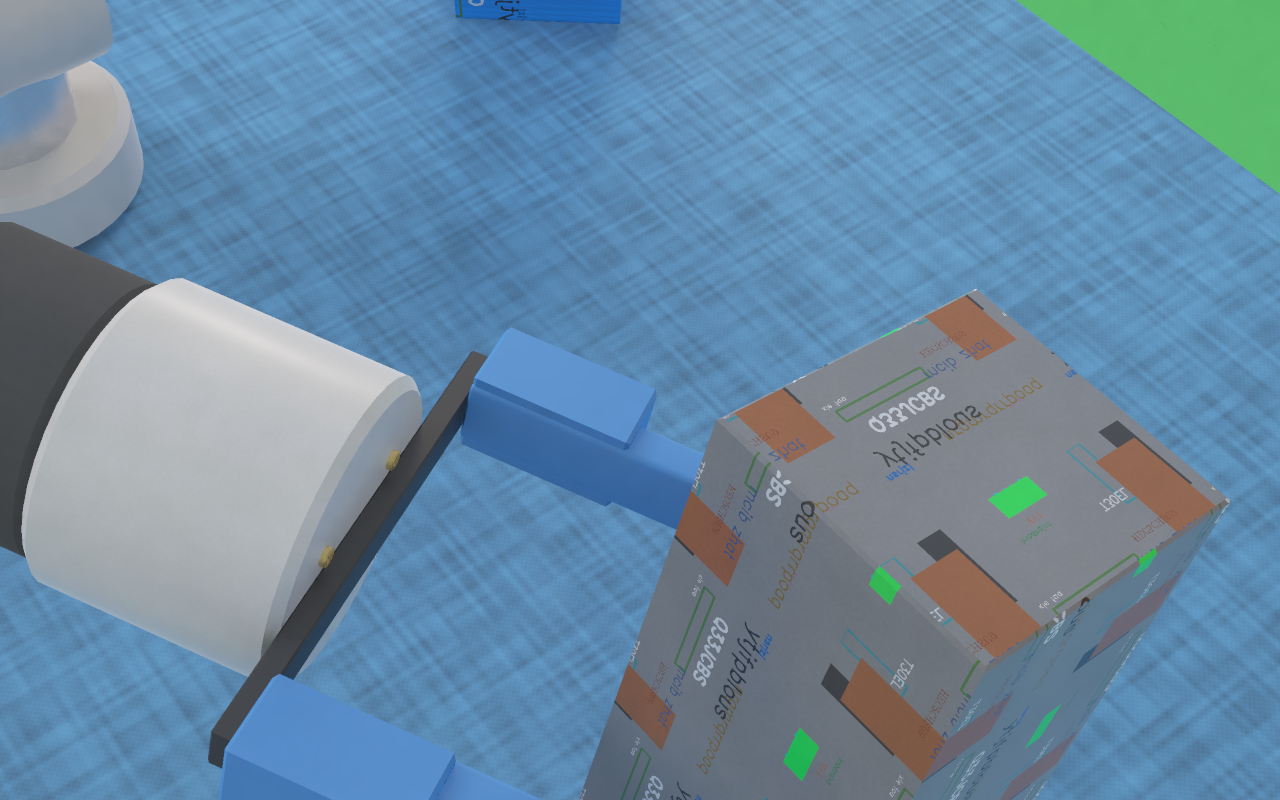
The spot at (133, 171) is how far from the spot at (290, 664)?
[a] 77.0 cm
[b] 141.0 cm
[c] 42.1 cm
[c] 42.1 cm

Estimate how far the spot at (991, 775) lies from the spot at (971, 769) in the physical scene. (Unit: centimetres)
1.9 cm.

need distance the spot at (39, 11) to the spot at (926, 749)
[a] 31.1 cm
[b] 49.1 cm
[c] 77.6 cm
[b] 49.1 cm

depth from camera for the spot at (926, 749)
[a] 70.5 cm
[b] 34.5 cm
[b] 34.5 cm

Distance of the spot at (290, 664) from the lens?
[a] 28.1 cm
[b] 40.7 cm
[b] 40.7 cm

